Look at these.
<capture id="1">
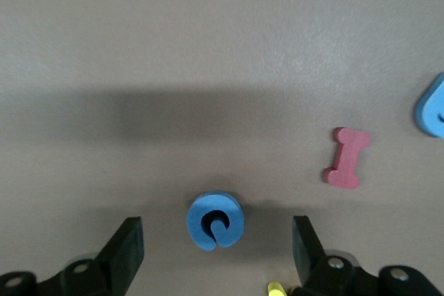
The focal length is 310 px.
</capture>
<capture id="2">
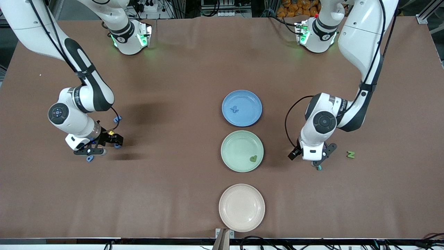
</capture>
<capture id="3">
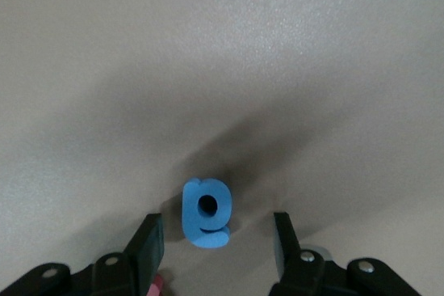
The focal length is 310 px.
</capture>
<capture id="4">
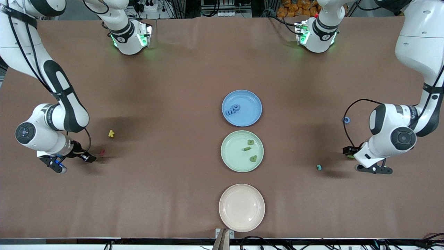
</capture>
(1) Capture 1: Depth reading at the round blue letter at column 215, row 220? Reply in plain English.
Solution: The camera is separated from the round blue letter at column 215, row 220 by 6.8 inches.
